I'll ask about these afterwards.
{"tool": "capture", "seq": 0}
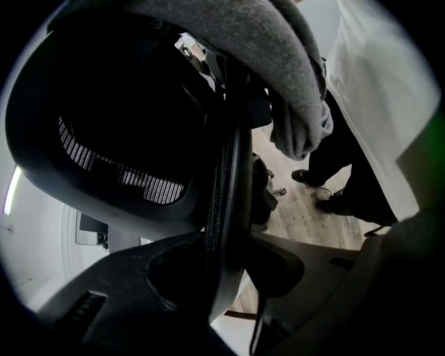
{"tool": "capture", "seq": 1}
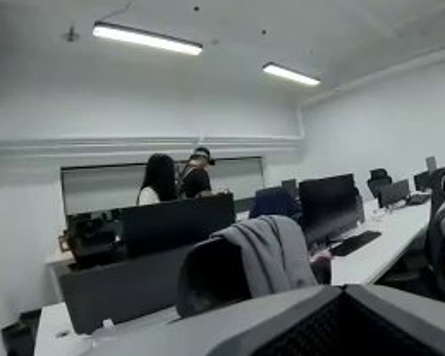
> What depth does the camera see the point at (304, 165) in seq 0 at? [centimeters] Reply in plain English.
The depth is 92.9 cm.
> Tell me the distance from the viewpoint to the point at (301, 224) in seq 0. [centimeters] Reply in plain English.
Roughly 80.9 cm.
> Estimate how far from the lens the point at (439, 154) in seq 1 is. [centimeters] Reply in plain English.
I'd say 344.5 cm.
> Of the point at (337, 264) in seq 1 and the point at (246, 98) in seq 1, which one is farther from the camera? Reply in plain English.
The point at (246, 98) in seq 1, by depth.
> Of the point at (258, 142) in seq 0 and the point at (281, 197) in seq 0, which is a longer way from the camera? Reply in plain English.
The point at (258, 142) in seq 0 lies farther out.
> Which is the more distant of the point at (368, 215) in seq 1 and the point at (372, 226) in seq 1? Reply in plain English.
I'd go with the point at (368, 215) in seq 1.
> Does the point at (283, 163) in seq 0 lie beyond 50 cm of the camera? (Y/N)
Y
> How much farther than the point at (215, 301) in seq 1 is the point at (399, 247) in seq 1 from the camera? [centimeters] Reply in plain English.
That's about 60.2 cm.
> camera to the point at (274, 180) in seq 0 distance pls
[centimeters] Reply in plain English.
Looks like 105.8 cm.
